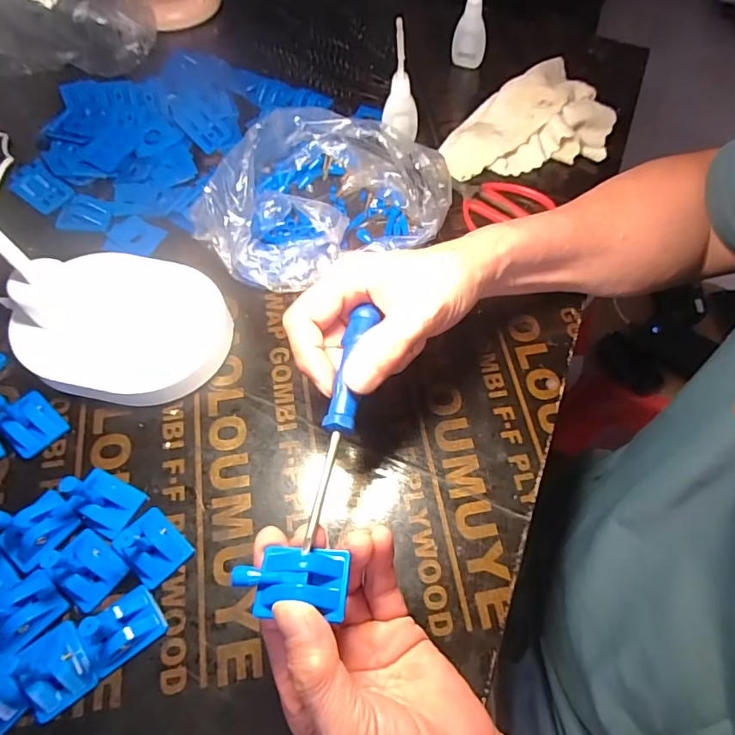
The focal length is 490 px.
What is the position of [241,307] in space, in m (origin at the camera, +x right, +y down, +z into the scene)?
(-0.105, -0.048, 0.429)

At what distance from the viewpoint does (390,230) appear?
0.47 meters

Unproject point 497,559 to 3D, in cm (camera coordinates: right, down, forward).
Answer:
(8.8, 13.0, 31.4)

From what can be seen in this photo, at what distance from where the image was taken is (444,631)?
293 millimetres

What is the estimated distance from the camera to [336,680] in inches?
8.29

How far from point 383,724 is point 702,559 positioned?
23.5 cm

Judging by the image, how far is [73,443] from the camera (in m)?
0.37

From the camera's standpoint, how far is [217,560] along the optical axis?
32.1cm

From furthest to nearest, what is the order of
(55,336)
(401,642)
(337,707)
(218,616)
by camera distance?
1. (55,336)
2. (218,616)
3. (401,642)
4. (337,707)

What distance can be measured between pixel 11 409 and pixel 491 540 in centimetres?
34.4

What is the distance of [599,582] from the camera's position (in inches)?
13.83

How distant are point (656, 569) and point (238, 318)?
1.227ft

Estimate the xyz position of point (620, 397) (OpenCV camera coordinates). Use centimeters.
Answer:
(42.1, 5.2, 78.0)

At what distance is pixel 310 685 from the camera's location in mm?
206

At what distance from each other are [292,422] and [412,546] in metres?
0.13

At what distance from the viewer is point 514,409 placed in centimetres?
37.2

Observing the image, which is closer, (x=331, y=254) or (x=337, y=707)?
(x=337, y=707)

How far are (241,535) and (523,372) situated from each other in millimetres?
246

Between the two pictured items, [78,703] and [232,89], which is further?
[232,89]

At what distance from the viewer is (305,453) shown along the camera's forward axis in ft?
1.18

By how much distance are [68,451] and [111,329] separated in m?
0.10

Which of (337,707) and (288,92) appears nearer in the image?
(337,707)

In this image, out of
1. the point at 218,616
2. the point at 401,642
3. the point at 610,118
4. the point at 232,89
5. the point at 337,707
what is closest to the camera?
the point at 337,707
